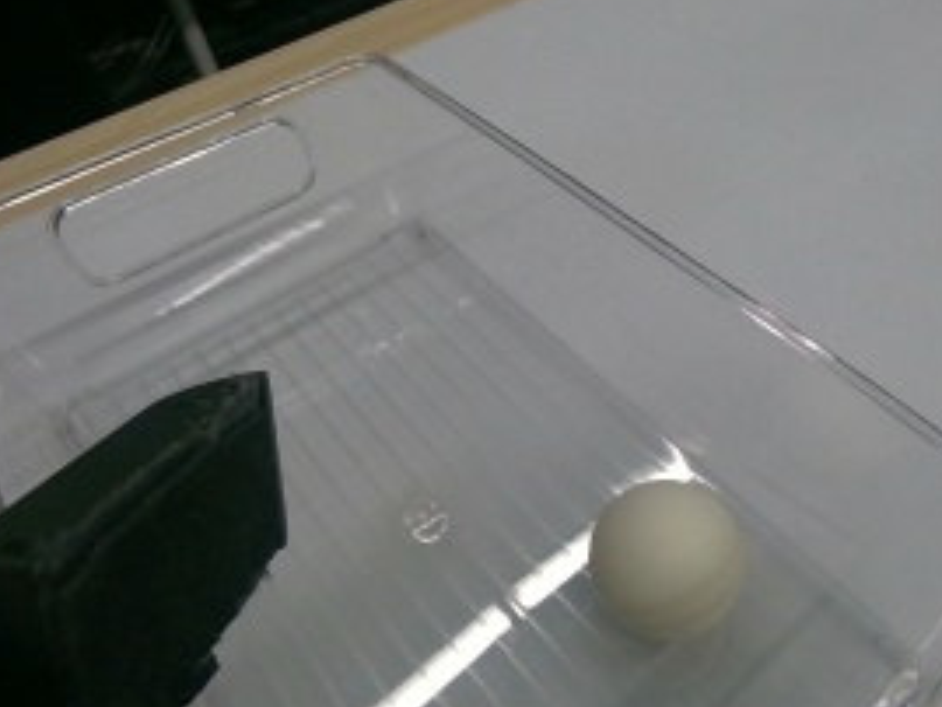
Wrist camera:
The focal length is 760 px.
> Tell me the width of the ball in the real world.
1.7 inches
> depth from camera for the ball
7.6 inches
